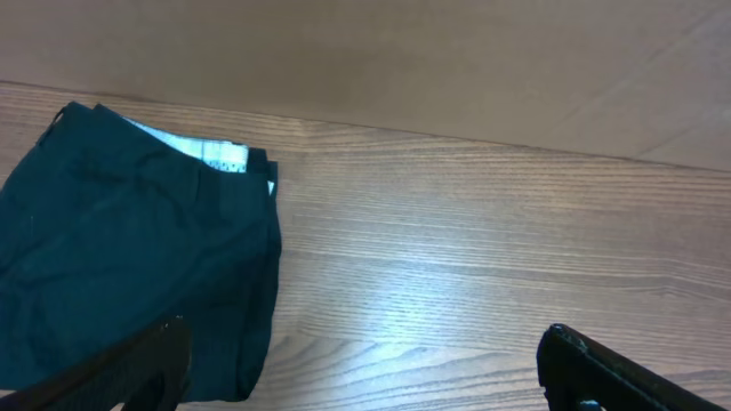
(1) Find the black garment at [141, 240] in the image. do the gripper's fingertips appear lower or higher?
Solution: Lower.
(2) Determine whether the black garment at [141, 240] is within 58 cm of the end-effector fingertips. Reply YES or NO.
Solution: YES.
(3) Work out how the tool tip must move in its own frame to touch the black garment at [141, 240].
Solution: Left by 21.8 cm, down by 11.4 cm, forward by 23.5 cm.
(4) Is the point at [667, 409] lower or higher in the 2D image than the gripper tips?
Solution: Lower.
